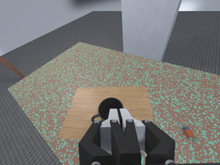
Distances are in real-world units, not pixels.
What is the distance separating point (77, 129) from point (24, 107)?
357mm

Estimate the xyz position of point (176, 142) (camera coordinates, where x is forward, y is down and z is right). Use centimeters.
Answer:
(30.9, 20.3, 22.4)

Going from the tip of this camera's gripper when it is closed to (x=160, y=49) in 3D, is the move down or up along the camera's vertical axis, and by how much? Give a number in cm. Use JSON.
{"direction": "up", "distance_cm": 49.7}

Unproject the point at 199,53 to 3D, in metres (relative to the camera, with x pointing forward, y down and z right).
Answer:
(1.699, -0.537, 1.661)

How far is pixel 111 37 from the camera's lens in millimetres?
2665

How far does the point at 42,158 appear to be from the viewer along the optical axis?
3.301 feet

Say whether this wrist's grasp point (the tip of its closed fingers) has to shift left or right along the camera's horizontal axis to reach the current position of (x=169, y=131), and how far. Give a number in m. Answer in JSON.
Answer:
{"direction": "right", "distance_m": 0.204}

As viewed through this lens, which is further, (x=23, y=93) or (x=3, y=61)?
(x=3, y=61)

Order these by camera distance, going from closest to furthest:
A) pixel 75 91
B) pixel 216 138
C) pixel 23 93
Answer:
pixel 216 138 < pixel 75 91 < pixel 23 93

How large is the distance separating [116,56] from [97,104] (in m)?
0.39

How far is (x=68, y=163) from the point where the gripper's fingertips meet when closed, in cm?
34.6

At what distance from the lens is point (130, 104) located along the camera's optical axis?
420 mm

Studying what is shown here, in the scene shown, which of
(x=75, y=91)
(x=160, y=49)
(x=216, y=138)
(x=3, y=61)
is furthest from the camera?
(x=3, y=61)

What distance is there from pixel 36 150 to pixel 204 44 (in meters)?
3.24

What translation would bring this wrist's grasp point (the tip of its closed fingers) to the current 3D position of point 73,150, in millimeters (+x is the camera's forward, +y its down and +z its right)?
(226, 208, -146)

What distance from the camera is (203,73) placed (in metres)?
0.47

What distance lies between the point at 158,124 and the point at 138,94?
0.15 metres

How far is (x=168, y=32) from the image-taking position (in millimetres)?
1083

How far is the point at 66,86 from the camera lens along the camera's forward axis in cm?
55.7

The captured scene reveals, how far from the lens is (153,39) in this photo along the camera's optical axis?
1233 mm

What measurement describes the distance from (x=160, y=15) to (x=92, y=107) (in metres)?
1.22

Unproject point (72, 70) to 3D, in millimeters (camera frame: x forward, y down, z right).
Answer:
(649, -84, -266)

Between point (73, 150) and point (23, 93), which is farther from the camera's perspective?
point (23, 93)

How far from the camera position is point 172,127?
33.9 centimetres

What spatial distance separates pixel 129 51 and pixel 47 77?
1324mm

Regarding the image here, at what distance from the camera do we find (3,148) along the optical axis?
3.727 feet
